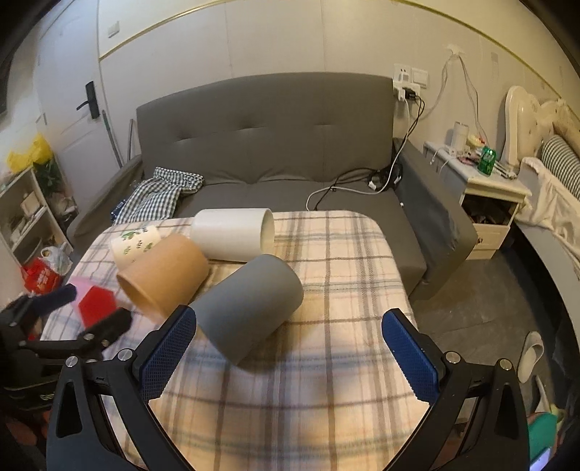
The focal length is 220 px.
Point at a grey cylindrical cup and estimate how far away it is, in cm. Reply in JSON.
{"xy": [244, 308], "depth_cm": 17.7}
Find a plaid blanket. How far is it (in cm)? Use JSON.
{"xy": [321, 396], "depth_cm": 16.9}
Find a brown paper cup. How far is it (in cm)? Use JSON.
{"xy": [166, 277], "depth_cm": 19.9}
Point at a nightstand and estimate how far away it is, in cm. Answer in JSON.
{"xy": [480, 200], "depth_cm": 89.3}
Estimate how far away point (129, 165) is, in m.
0.85
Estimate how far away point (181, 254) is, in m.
0.22
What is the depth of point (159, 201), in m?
0.73
